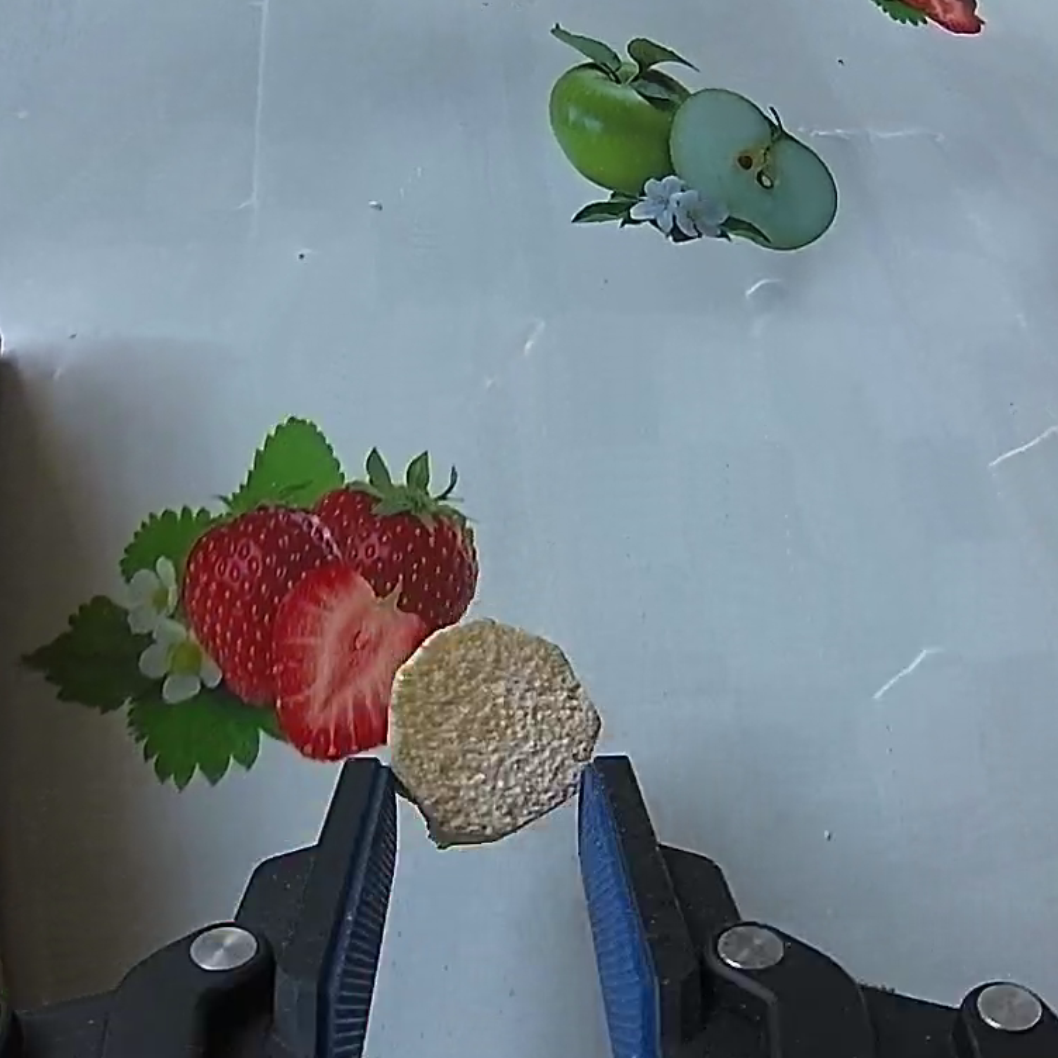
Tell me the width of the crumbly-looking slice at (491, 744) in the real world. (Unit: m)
0.029

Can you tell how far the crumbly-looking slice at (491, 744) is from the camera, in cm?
11.8

